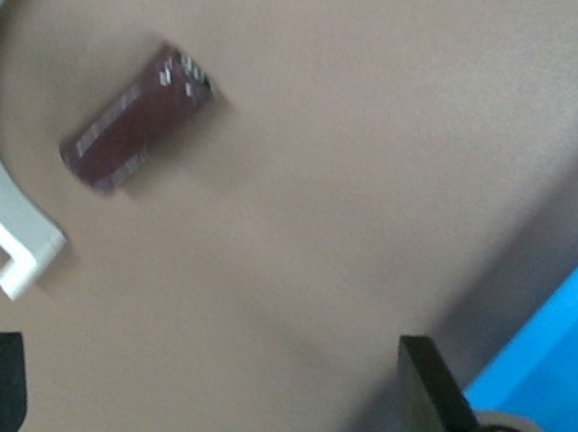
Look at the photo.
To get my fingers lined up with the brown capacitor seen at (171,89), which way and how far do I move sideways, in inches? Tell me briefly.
Roughly 0.8 inches left for the brown capacitor seen at (171,89).
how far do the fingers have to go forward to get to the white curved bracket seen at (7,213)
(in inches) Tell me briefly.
4.0 inches from the fingertips.
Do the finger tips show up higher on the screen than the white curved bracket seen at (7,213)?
No.
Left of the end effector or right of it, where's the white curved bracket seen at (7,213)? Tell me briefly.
Hmm, left.
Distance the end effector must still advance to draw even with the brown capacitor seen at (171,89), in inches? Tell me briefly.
3.2 inches forward.
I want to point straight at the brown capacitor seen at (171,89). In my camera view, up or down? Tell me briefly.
Up, toward the brown capacitor seen at (171,89).
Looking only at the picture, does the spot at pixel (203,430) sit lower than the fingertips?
Yes.
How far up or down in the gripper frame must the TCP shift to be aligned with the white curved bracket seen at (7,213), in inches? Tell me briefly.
0.7 inches up.
